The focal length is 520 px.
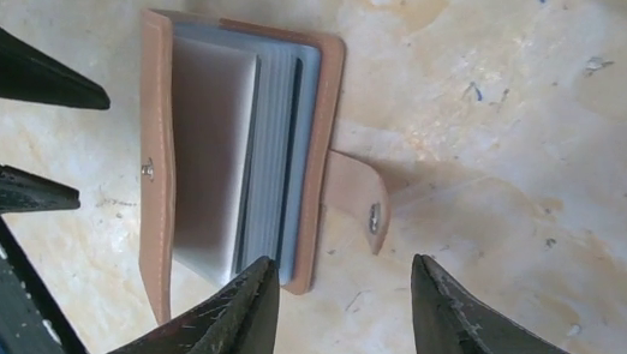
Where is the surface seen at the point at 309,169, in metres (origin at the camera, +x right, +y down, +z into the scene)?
(-0.001, -0.003, 0.198)

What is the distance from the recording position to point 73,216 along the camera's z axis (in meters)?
0.298

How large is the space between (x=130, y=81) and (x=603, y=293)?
0.218 meters

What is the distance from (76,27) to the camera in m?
0.267

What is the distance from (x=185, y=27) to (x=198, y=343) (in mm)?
142

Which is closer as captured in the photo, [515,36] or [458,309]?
[458,309]

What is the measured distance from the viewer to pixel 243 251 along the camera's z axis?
204 millimetres

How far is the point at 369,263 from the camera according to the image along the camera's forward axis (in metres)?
0.199

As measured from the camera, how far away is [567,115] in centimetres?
15.2

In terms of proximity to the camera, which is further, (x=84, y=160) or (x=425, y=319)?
(x=84, y=160)

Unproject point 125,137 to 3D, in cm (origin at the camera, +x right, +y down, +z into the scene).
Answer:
(-9.1, -1.9, 26.3)

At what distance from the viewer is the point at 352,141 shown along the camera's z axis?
0.194 meters

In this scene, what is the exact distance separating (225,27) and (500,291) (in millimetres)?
146

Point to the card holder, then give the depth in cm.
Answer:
(233, 180), 19.4 cm

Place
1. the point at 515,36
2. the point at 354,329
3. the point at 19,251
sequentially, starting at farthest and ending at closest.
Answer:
the point at 19,251, the point at 354,329, the point at 515,36

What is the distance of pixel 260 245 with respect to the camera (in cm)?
20.4

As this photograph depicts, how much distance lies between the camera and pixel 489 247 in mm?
172

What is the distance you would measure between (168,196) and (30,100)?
0.350 feet
